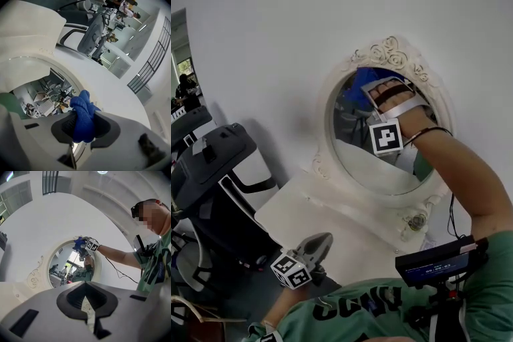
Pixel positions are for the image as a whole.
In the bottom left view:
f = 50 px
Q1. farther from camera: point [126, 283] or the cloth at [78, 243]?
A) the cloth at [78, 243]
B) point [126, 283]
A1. B) point [126, 283]

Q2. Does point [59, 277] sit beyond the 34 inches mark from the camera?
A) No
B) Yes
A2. A) No

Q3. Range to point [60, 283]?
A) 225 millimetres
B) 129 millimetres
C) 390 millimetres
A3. C) 390 millimetres

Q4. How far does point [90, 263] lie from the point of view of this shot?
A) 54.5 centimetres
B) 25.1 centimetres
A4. A) 54.5 centimetres

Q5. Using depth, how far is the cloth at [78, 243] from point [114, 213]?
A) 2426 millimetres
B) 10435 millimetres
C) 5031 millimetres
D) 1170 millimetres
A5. C) 5031 millimetres

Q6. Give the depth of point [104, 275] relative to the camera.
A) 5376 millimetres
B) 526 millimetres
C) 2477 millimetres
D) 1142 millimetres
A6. B) 526 millimetres

